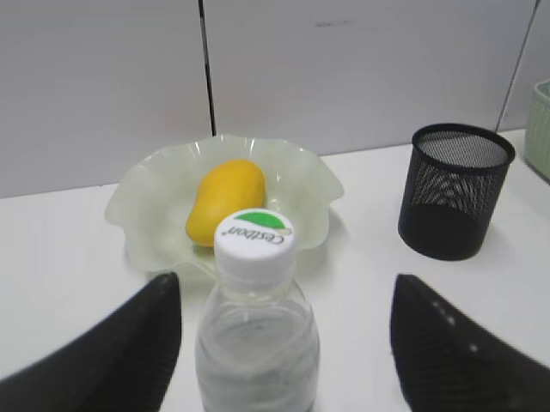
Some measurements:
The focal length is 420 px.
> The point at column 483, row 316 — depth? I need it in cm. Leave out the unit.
33.1
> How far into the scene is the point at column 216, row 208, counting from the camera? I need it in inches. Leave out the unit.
14.7
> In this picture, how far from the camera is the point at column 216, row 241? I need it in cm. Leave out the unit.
15.5
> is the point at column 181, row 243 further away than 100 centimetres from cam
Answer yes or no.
no
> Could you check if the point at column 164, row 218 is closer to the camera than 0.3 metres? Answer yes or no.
no
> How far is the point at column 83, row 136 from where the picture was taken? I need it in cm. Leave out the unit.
45.9
